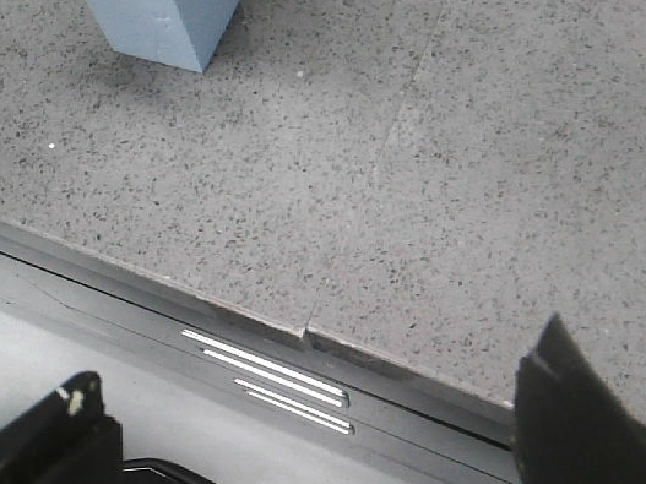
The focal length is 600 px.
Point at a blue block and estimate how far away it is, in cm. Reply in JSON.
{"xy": [159, 14], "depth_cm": 31.7}
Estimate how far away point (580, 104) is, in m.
0.323
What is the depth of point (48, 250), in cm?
34.0
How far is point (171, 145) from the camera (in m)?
0.338
